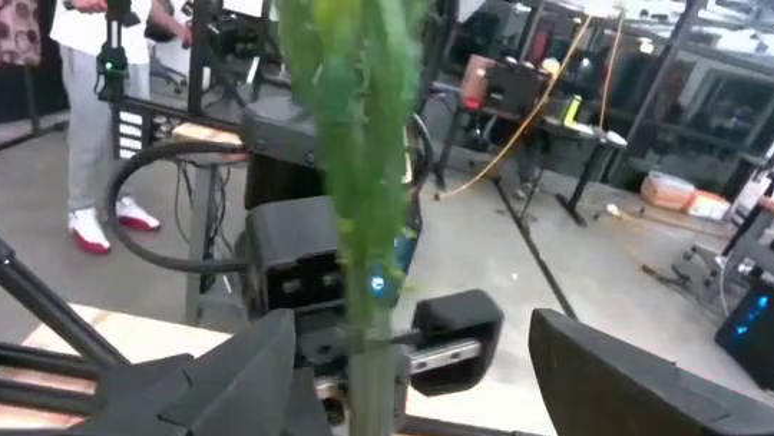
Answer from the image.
how far till the fingertips are even with the leafy green stem at (360, 215)
(Unit: inches) Digits only. 0.6
In the hand cam, gripper up or down to aim squarely at the leafy green stem at (360, 215)? up
